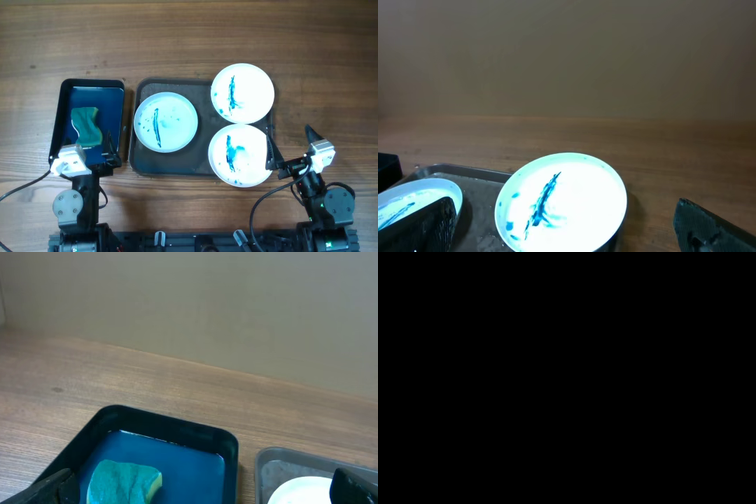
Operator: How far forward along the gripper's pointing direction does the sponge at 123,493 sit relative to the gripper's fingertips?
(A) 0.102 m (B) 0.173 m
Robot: (A)
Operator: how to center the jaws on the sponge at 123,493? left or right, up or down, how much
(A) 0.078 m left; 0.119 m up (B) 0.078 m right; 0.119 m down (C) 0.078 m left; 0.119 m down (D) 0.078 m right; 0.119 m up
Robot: (C)
